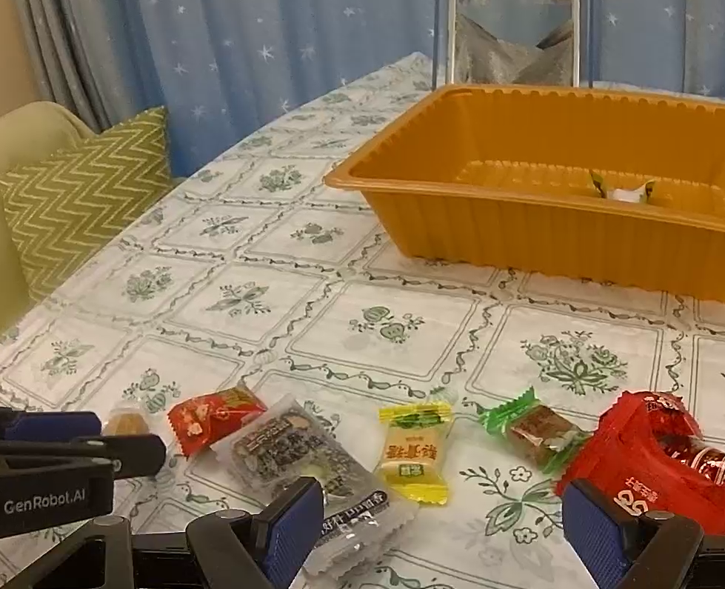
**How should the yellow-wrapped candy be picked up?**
Grip it gently across its middle so the candy isn't crushed and the wrapper doesn't tear.

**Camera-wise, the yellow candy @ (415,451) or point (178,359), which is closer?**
yellow candy @ (415,451)

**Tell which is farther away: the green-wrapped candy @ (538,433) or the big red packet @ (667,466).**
green-wrapped candy

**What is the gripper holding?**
Nothing; its jaws are open.

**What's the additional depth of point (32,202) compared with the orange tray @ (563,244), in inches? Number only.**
26.3

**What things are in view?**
An orange plastic tub with a small wrapped item inside, several wrapped snacks and candies, a floral tablecloth, a green zigzag cushion, blue star-patterned curtains and parts of the gripper.

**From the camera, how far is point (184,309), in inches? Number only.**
13.9

